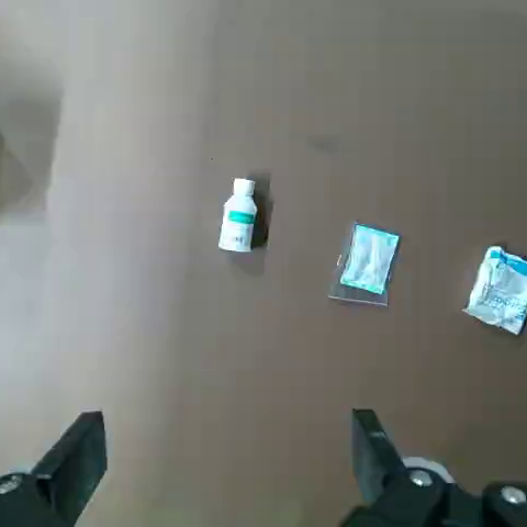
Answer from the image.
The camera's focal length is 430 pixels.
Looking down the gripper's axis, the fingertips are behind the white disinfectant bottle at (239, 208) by 43 centimetres.
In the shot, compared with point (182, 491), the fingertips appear higher.
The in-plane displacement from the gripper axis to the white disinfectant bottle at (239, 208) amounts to 1 centimetre left and 8 centimetres up.
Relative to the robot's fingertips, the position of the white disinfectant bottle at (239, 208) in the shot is higher.
